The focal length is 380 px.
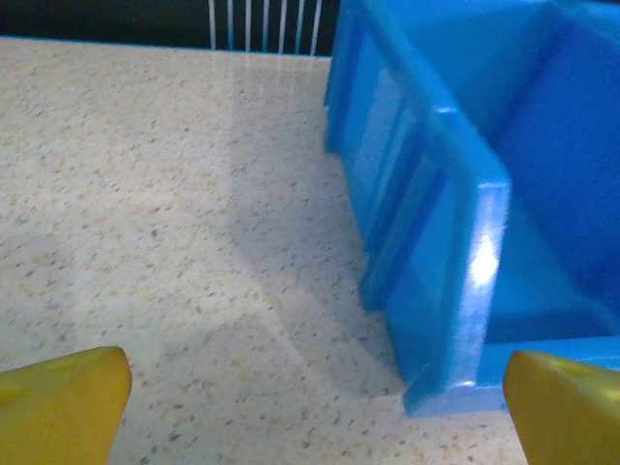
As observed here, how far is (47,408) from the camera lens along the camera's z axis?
6.7 cm

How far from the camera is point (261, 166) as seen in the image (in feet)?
0.880

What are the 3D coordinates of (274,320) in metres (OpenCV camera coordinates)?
(-0.018, 0.044, 0.189)

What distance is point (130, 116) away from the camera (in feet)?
0.942

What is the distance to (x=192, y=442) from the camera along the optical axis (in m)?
0.148

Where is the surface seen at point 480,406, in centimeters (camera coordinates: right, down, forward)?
(6.5, 6.6, 14.2)

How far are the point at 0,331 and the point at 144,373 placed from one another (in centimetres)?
6.8

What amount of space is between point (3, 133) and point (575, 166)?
1.233ft

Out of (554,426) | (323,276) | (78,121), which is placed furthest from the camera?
(78,121)

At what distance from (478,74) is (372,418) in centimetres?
25.4

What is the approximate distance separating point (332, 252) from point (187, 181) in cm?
10.7

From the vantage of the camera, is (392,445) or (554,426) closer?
(554,426)

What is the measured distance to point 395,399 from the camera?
0.171 meters

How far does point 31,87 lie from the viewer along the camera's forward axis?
0.296m

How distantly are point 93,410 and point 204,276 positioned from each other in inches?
4.80

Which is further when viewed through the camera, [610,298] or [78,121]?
[78,121]

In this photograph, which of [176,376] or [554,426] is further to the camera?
[176,376]

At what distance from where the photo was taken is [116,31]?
38.0 cm

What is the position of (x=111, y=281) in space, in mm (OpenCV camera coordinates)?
(-101, 25, 191)

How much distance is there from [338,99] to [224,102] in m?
0.122

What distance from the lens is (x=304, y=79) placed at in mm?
365

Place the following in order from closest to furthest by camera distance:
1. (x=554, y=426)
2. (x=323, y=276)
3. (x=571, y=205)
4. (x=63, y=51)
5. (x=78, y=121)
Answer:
(x=554, y=426) → (x=323, y=276) → (x=571, y=205) → (x=78, y=121) → (x=63, y=51)

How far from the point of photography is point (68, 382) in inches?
2.85
